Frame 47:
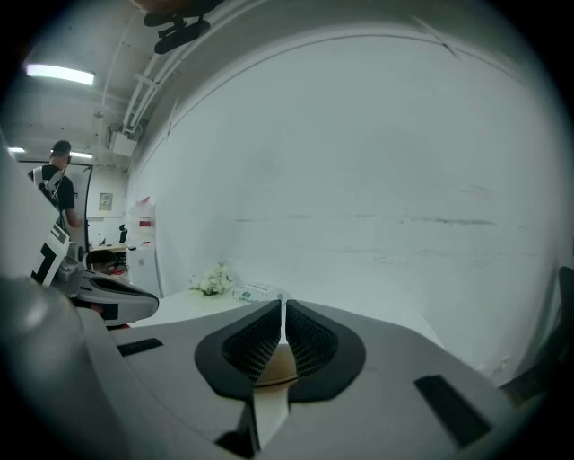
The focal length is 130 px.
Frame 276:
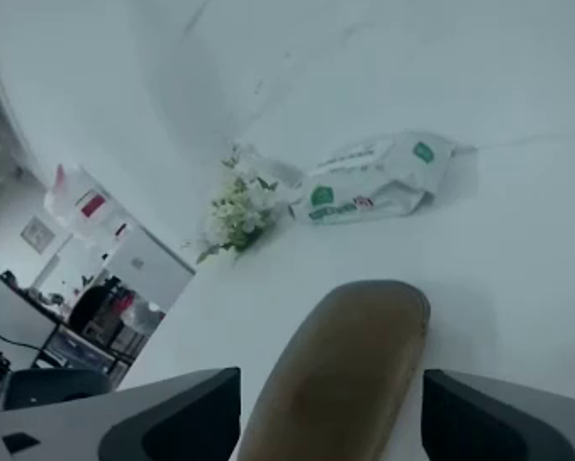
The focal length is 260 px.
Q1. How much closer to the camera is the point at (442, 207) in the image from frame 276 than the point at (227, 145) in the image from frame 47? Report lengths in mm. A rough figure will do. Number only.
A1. 378

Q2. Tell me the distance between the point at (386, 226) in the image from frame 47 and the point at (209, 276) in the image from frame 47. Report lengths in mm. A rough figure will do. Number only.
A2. 613

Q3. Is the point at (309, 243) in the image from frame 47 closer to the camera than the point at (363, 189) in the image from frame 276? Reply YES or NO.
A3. NO

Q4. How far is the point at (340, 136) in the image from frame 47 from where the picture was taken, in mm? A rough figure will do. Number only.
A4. 371

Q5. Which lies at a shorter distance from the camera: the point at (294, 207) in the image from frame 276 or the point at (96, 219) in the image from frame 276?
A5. point at (294, 207) in the image from frame 276

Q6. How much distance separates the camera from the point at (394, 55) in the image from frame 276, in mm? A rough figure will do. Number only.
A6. 215

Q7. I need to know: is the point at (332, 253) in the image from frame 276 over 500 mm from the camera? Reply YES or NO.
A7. NO

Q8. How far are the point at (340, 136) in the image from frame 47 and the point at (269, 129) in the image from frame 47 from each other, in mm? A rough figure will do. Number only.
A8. 291

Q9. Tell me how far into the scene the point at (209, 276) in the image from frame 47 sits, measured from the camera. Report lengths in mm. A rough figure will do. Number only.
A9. 462

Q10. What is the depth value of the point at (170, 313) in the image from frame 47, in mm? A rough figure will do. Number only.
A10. 314

